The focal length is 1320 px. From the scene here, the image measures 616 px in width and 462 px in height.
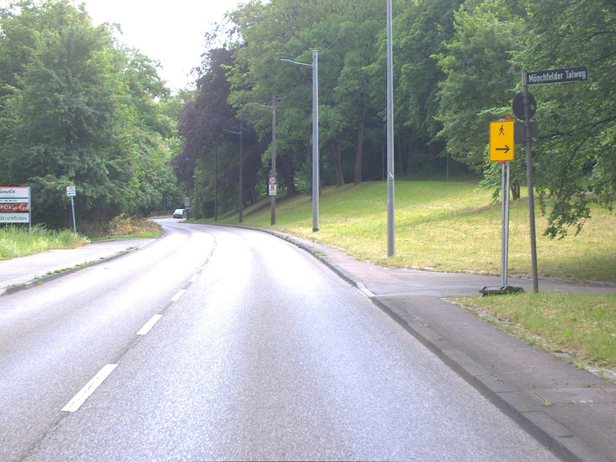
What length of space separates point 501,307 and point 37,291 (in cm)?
1148

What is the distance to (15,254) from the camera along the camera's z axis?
4015 cm

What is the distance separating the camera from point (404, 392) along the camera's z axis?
1117cm

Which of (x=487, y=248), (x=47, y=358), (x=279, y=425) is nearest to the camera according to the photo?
(x=279, y=425)

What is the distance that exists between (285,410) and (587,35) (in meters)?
17.6

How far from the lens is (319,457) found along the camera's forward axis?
8220 millimetres

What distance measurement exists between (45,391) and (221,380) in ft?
5.26

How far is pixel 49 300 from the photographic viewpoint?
2351cm

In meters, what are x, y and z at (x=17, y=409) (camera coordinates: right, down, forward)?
(-2.25, 1.38, 10.19)

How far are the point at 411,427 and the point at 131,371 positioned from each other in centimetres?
410

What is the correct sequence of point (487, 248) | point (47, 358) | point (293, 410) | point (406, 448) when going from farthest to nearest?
point (487, 248) → point (47, 358) → point (293, 410) → point (406, 448)

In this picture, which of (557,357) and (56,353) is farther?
(56,353)

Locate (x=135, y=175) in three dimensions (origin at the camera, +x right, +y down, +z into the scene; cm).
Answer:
(-975, -310, 7446)

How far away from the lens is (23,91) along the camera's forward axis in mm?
78801

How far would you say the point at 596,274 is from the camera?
25.3 meters

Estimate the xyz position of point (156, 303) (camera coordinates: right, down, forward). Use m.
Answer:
(-2.54, 1.20, 22.06)

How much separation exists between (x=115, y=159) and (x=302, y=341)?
2369 inches

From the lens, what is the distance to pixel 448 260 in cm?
3232

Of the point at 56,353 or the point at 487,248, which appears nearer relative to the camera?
the point at 56,353

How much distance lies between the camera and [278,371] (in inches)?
498

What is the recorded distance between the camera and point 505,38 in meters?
56.1

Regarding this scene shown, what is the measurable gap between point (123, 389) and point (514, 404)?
3.48 meters

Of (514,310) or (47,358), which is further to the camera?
(514,310)
